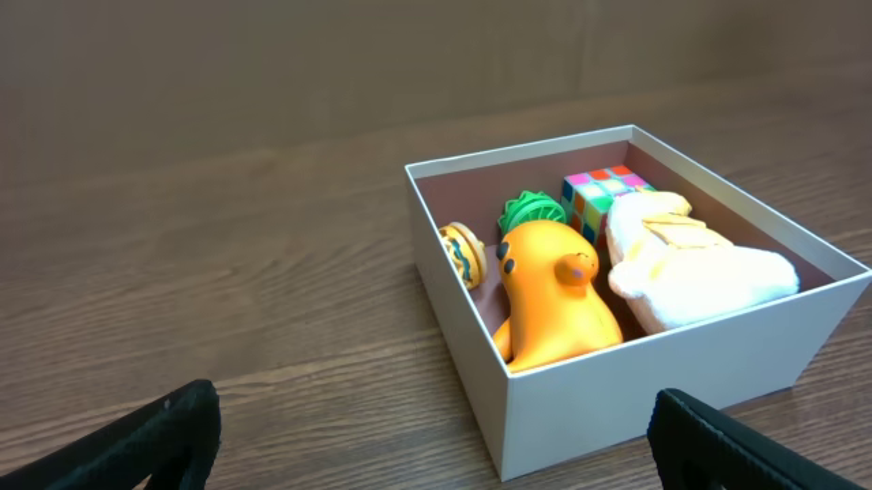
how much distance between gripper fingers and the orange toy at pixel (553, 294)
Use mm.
168mm.
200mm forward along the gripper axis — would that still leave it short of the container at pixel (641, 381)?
No.
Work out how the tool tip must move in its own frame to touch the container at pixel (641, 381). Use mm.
95mm right, 74mm down, 85mm forward.
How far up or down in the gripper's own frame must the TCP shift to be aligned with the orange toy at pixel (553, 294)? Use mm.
62mm down.
